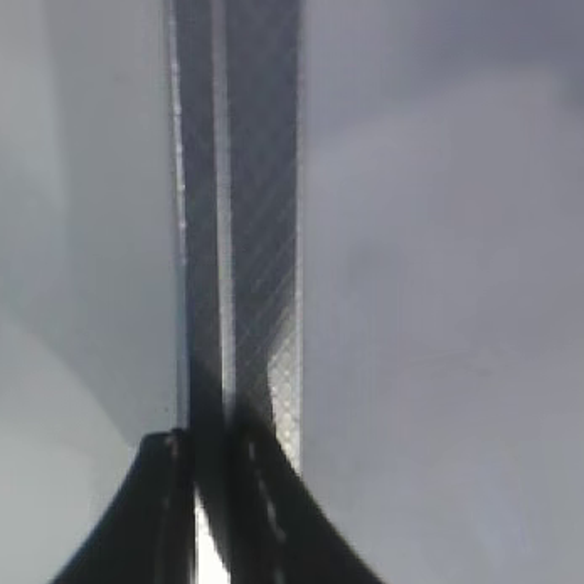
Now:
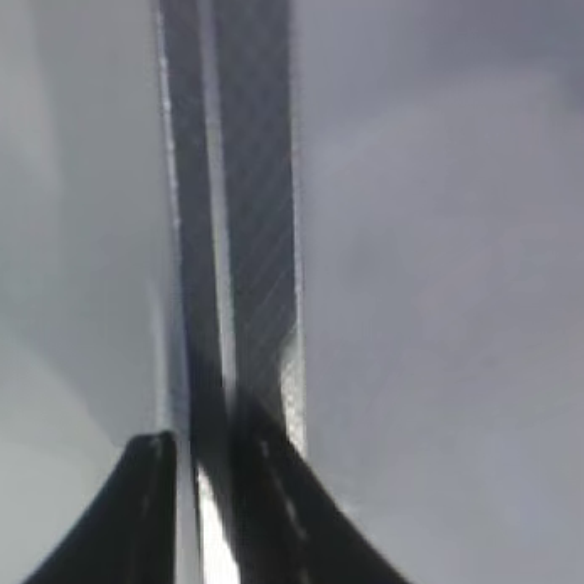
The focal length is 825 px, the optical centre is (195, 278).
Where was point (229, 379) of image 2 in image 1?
[228, 383]
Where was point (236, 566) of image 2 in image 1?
[227, 571]
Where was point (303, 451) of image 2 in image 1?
[297, 458]
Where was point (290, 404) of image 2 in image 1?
[286, 410]
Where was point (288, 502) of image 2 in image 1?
on the gripper
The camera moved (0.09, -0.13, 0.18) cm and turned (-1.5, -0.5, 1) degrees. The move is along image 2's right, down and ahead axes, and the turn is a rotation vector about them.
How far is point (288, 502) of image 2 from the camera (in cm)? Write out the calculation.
Same point in image 1: it moves with the camera, so can't triangulate
Depth ≈ 9.5 cm
